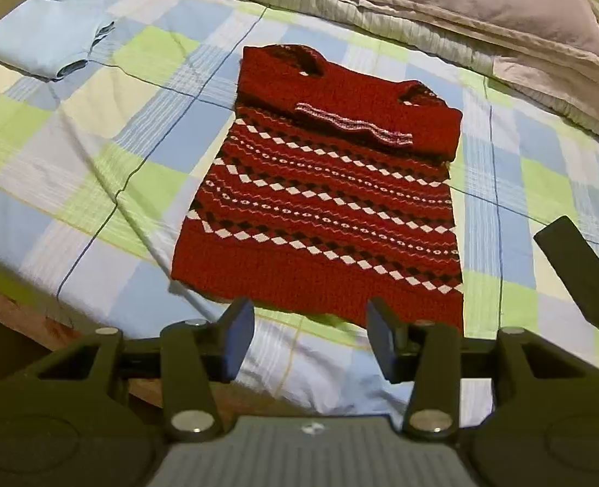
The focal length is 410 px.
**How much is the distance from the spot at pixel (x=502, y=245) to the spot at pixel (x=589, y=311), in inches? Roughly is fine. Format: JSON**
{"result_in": 9}

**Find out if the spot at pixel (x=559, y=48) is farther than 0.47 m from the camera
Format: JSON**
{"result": true}

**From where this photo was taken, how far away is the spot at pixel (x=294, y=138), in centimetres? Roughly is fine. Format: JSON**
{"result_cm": 65}

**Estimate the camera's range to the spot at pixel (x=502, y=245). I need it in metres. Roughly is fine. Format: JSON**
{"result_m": 0.63}

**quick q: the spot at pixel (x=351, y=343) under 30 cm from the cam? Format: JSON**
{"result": false}

